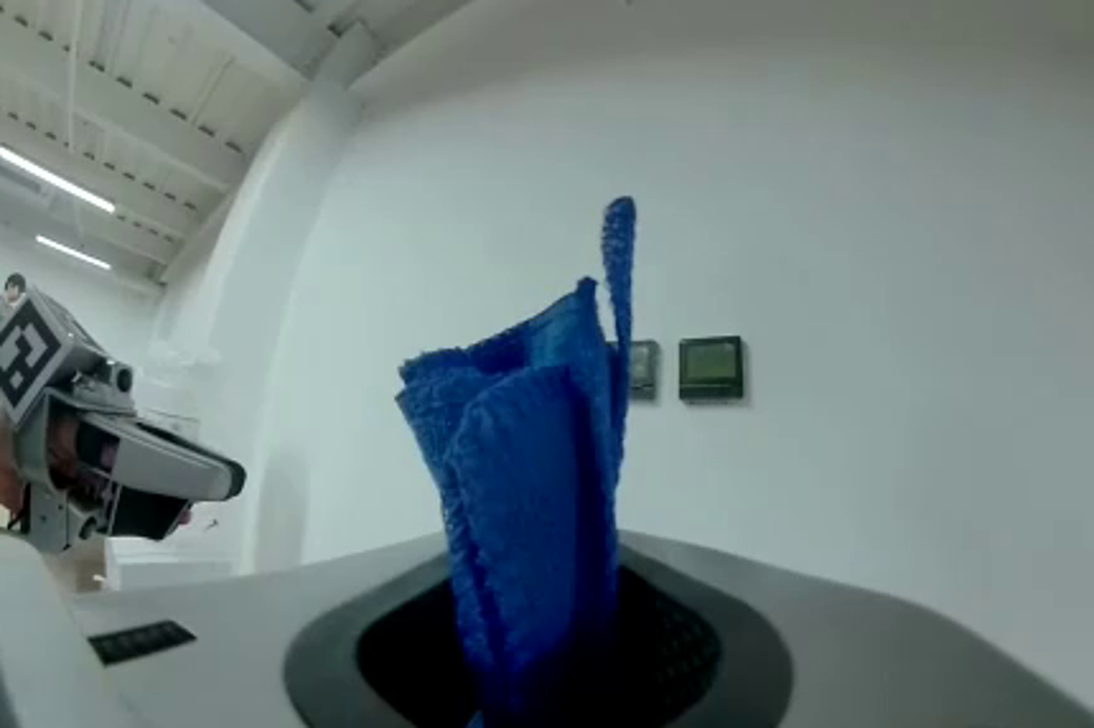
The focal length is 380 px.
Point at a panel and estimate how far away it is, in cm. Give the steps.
Position in the image: (713, 365)
Endpoints: (712, 337), (712, 400)
Span in pixels = 400 − 337 = 63 px
Physical span ≈ 8.6 cm
Distance from the camera = focal length × physical span / span in pixels = 380 × 8.6 / 63 = 51.9 cm
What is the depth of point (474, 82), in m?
1.08
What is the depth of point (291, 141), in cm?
126.4
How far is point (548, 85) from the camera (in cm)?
88.2
